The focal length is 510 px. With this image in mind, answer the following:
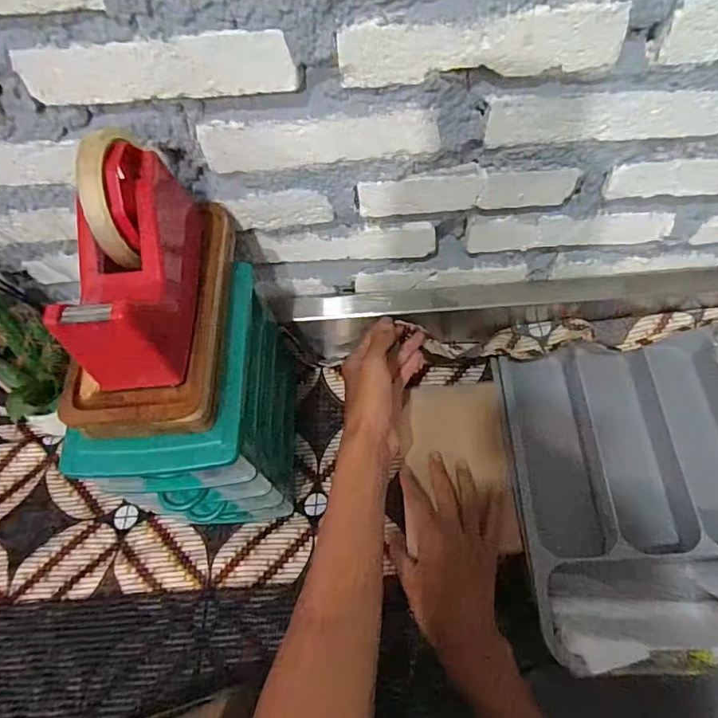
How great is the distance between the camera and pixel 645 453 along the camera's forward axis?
0.54 metres

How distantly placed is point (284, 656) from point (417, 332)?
1.061 feet

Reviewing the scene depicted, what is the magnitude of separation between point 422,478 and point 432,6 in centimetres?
39.4

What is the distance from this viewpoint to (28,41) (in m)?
0.34

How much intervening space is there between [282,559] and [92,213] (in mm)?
376

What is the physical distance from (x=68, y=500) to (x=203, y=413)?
324mm

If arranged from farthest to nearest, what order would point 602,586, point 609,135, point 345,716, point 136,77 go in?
point 602,586 > point 609,135 > point 136,77 > point 345,716

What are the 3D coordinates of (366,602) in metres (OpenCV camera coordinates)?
(0.006, 0.174, 0.360)

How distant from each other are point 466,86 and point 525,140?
6.6cm

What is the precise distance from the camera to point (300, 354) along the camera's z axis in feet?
2.04

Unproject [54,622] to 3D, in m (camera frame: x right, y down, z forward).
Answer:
(-0.302, 0.264, 0.526)

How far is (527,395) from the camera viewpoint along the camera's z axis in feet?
2.03

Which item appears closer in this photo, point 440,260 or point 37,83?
point 37,83

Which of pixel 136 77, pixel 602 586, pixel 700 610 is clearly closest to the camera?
pixel 136 77

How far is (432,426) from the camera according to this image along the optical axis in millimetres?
543

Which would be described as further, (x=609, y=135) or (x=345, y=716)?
(x=609, y=135)

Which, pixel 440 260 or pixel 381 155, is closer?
pixel 381 155

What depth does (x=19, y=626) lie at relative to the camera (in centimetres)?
52.9

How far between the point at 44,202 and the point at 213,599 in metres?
0.41

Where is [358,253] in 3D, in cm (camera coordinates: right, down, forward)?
(0.1, -10.9, 52.8)

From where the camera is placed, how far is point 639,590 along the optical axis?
47.8 cm

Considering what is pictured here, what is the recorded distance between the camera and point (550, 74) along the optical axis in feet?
1.18

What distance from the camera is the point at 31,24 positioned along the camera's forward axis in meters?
0.34
